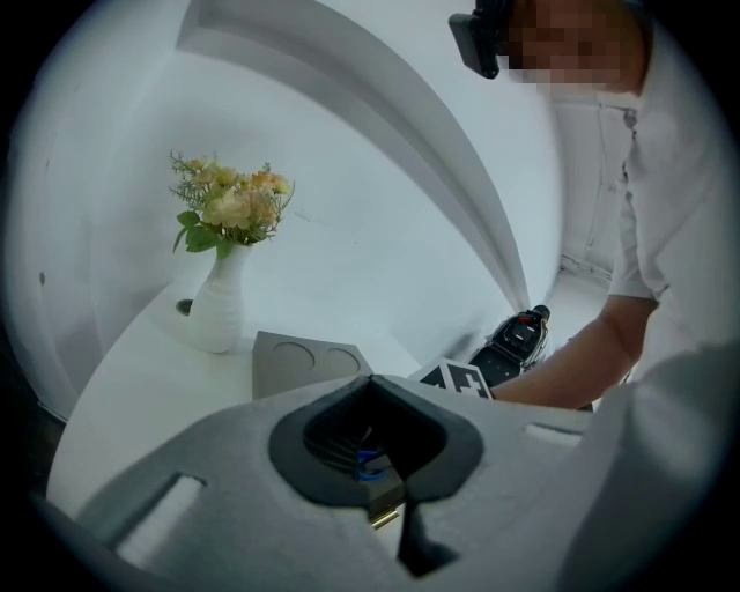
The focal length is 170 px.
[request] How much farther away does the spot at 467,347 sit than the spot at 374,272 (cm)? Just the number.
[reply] 83.0
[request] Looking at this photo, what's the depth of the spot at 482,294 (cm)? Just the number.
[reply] 114.4
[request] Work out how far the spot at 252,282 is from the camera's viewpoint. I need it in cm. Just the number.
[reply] 42.6
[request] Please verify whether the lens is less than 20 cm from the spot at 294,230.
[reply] No.
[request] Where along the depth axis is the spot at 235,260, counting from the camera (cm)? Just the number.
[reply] 22.5
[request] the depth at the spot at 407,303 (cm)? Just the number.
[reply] 77.0
